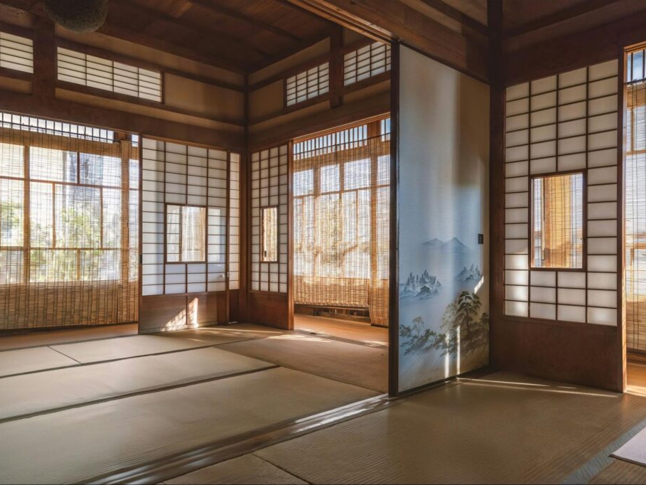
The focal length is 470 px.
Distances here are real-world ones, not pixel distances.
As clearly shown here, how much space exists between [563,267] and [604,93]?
4.50ft

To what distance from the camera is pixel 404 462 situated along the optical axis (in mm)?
2193

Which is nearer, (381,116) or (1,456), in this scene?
(1,456)

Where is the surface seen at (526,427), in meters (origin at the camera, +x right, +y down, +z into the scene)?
(1.16, 1.05, 2.63)

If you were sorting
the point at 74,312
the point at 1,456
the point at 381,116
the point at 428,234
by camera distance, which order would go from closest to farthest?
the point at 1,456 < the point at 428,234 < the point at 381,116 < the point at 74,312

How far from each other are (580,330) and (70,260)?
5732mm

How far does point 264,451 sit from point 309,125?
4.25 meters

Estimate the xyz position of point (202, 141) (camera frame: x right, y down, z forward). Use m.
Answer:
(-1.61, -1.35, 6.35)

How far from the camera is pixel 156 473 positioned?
2.09 meters

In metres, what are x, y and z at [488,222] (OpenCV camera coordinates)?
(1.43, -0.18, 4.02)

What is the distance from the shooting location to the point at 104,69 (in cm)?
566

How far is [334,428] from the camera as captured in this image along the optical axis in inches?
104

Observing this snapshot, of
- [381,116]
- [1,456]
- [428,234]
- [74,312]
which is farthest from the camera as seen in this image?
[74,312]

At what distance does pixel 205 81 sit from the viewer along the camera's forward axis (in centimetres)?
639

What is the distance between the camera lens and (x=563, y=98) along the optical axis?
12.1ft

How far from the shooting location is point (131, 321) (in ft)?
21.4

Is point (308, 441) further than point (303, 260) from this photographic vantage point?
No

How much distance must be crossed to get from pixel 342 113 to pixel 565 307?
3128mm

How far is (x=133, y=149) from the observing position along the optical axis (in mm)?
6597

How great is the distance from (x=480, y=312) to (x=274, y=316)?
3.04 metres

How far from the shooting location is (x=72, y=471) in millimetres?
2104

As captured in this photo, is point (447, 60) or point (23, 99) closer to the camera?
point (447, 60)

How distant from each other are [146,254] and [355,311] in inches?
114
